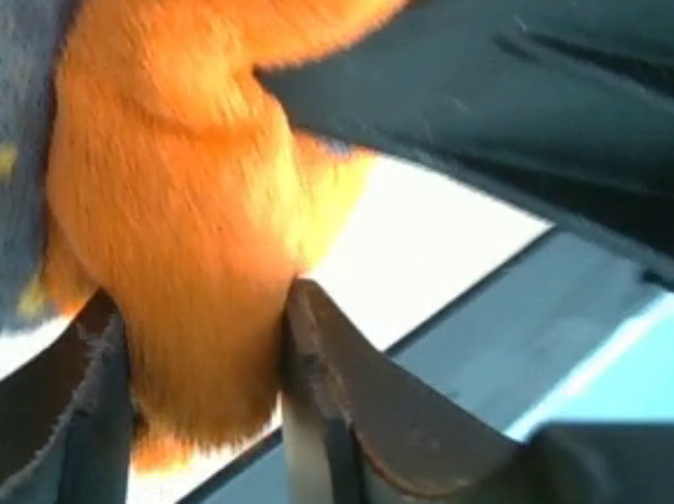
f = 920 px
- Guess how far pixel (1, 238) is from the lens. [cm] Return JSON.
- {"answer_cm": 14.1}
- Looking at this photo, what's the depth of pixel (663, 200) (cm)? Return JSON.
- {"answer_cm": 14.2}
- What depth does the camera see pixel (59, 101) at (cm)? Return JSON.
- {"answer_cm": 12.7}
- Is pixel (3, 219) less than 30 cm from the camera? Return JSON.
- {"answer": true}
